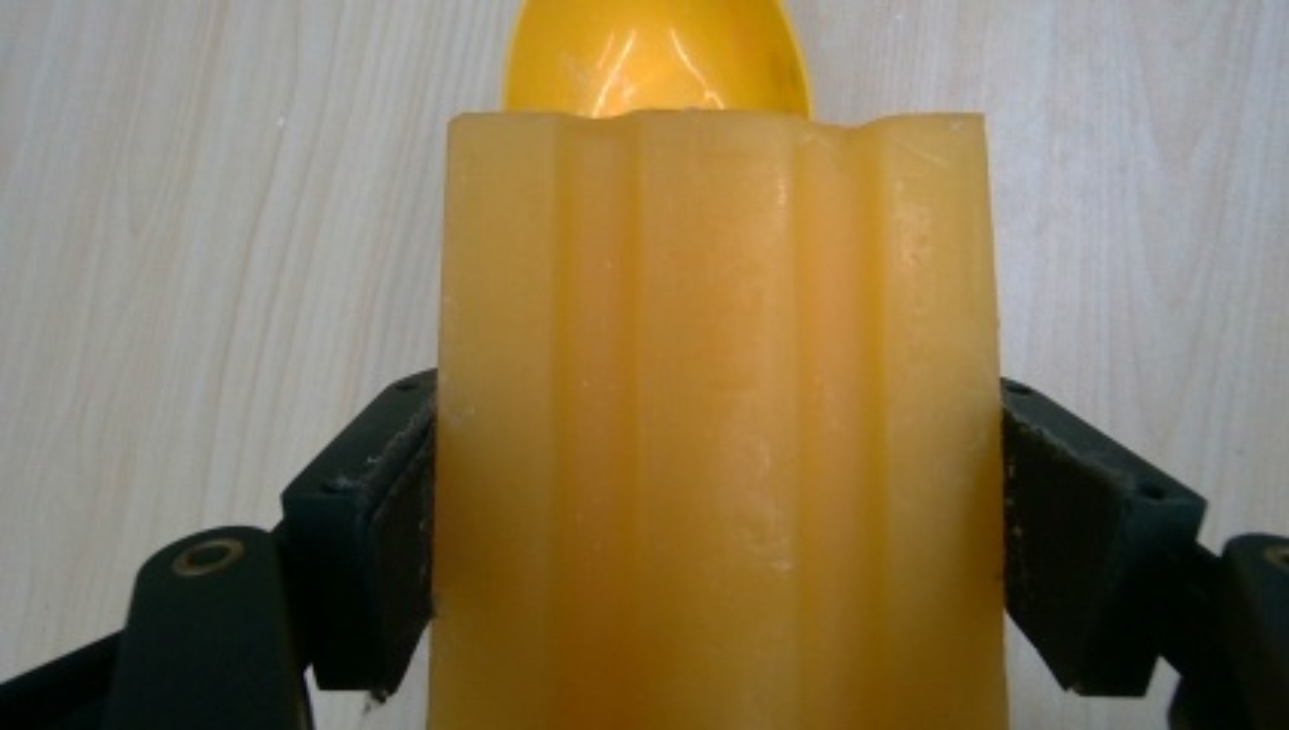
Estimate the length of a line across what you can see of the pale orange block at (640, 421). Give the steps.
Actual size ≈ 6.6 cm
Edge pixels: (439, 421), (998, 421)
Apparent size = 998 − 439 = 559 px
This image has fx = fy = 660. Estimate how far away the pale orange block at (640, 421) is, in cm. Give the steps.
Depth = focal length × actual size ÷ apparent size = 660 × 6.6 ÷ 559 = 7.8 cm
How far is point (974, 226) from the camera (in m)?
0.078
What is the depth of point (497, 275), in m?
0.077
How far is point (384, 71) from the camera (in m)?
0.240
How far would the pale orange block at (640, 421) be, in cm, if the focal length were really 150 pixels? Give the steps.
Depth = focal length × actual size ÷ apparent size = 150 × 6.6 ÷ 559 = 1.8 cm
